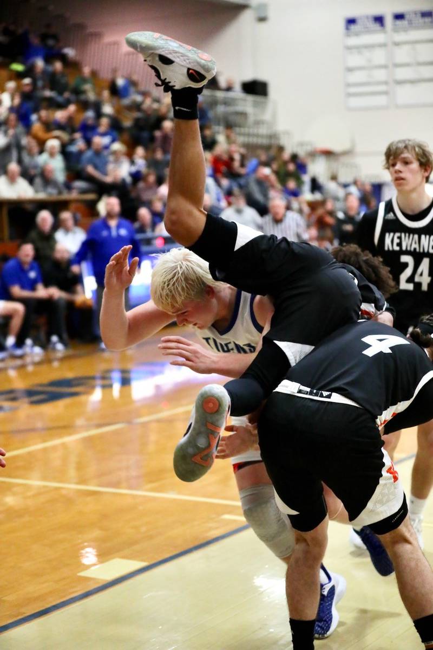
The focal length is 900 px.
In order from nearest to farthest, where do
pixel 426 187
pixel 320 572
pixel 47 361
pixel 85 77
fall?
pixel 320 572, pixel 426 187, pixel 47 361, pixel 85 77

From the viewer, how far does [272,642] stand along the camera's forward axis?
3549 mm

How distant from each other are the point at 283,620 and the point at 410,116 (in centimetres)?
2386

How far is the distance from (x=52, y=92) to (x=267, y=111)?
10.5 meters

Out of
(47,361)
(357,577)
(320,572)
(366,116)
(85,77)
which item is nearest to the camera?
(320,572)

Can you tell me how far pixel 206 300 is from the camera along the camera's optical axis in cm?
340

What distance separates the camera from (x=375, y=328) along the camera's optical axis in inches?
121

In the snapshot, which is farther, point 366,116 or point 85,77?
point 366,116

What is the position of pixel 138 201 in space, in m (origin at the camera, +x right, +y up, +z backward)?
(-1.30, 2.05, -14.95)

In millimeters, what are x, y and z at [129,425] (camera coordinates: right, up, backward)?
(-731, -848, -7590)

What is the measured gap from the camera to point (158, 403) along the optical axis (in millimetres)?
8492

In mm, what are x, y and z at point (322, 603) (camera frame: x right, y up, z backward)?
(429, -1123, -3639)

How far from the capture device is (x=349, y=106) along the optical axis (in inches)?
1052

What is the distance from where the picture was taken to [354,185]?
22672 millimetres

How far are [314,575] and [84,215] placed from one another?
1228 cm

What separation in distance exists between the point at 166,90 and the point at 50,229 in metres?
10.0

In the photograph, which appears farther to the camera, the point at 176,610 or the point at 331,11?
the point at 331,11

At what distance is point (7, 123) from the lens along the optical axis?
13828 mm

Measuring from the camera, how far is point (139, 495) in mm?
5660

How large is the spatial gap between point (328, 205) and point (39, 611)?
1590 cm

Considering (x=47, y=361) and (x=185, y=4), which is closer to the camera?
(x=47, y=361)

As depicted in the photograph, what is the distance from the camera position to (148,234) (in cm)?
1398

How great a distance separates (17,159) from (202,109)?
9151 mm
